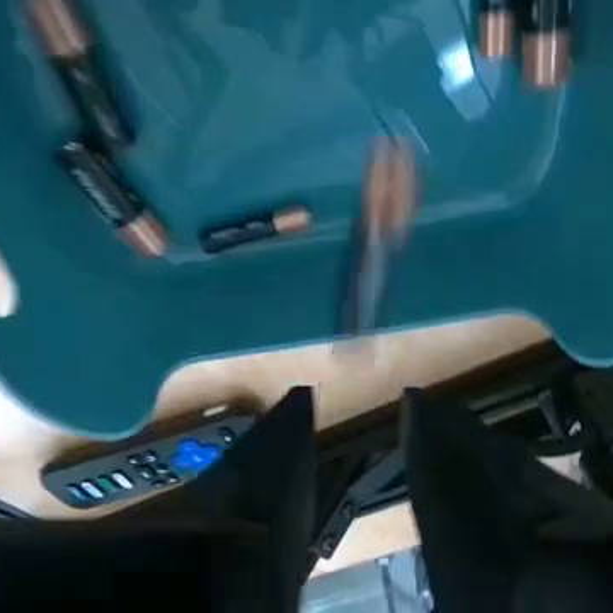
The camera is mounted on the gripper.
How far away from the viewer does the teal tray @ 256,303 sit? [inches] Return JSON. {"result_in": 8.8}
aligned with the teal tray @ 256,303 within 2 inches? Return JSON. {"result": true}
